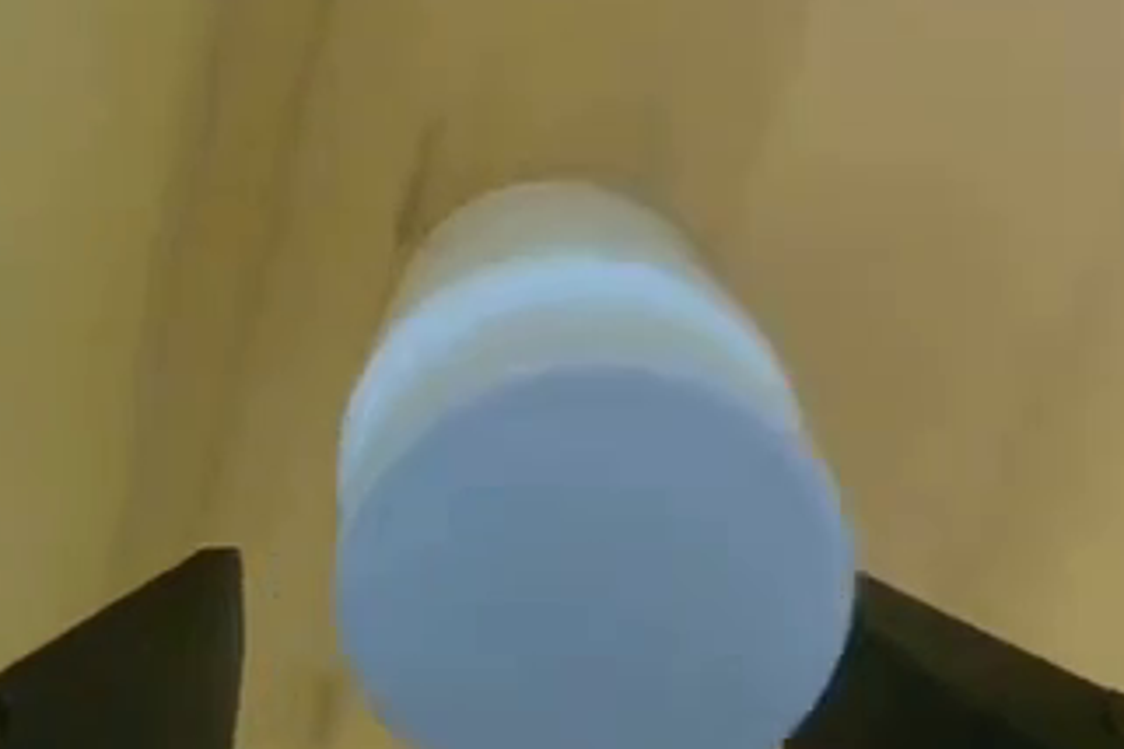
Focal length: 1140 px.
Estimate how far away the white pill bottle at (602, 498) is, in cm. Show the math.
Actual span ≈ 3.4 cm
Edge pixels: (337, 498), (838, 498)
Span in the image = 838 - 337 = 501 px
Distance from the camera = focal length * actual span / span in the image = 1140 * 3.4 / 501 = 7.7 cm
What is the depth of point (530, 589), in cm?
7.8
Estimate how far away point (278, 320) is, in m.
0.148
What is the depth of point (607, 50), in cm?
13.5
